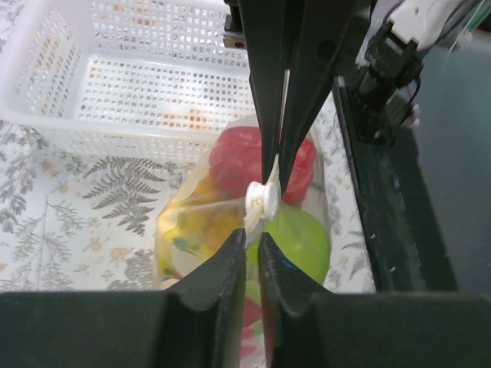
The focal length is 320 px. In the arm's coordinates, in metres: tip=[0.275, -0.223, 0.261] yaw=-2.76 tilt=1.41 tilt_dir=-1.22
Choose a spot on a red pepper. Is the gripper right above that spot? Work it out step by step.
Red pepper: at (234, 159)
Spot straight below the gripper: (252, 238)
Offset right in the picture ≈ -0.002 m
Offset up in the picture ≈ 0.088 m
Picture right, in the arm's axes = (cos(yaw), sin(yaw)) = (cos(-2.76), sin(-2.76)) = (-0.928, -0.372)
Picture up, in the arm's axes = (-sin(yaw), cos(yaw)) = (0.372, -0.928)
Move = offset right × picture right + offset up × picture up = -0.002 × (-0.928, -0.372) + 0.088 × (0.372, -0.928) = (0.035, -0.081) m
Target = tip + move = (0.275, -0.223) + (0.035, -0.081) = (0.310, -0.304) m
Distance to move = √(0.035² + (-0.081)²) = 0.088 m
Lined up (within 0.02 m)? 0.088 ≥ 0.02, so no
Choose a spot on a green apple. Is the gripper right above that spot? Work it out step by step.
Green apple: at (298, 233)
Spot straight below the gripper: (252, 238)
Offset right in the picture ≈ 0.049 m
Offset up in the picture ≈ 0.037 m
Picture right, in the arm's axes = (cos(yaw), sin(yaw)) = (cos(-2.76), sin(-2.76)) = (-0.928, -0.372)
Picture up, in the arm's axes = (-sin(yaw), cos(yaw)) = (0.372, -0.928)
Move = offset right × picture right + offset up × picture up = 0.049 × (-0.928, -0.372) + 0.037 × (0.372, -0.928) = (-0.032, -0.053) m
Target = tip + move = (0.275, -0.223) + (-0.032, -0.053) = (0.243, -0.276) m
Distance to move = √((-0.032)² + (-0.053)²) = 0.062 m
Lined up (within 0.02 m)? 0.062 ≥ 0.02, so no
